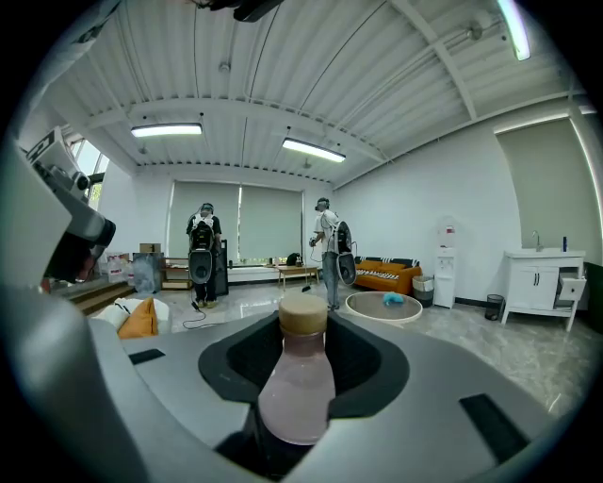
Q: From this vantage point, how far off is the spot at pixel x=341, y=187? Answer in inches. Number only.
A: 168.8
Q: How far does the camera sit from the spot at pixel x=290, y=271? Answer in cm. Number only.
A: 324.2
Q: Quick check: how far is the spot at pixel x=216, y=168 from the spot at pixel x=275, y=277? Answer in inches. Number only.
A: 128.7
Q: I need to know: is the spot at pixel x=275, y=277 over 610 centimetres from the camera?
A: no
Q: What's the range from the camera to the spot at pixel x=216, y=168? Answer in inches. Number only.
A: 120.8
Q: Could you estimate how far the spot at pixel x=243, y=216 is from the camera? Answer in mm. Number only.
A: 3572
